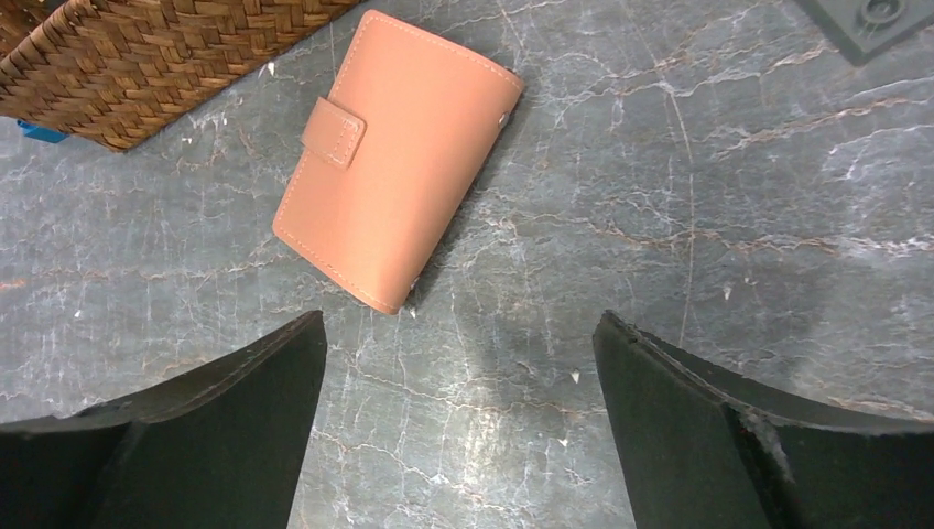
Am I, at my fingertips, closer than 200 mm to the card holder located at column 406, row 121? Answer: yes
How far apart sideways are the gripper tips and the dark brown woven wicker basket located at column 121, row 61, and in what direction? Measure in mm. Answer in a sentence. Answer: The lateral offset of the dark brown woven wicker basket located at column 121, row 61 from the gripper fingertips is 167 mm to the left.
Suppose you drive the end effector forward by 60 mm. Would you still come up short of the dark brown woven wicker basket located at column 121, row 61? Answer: yes
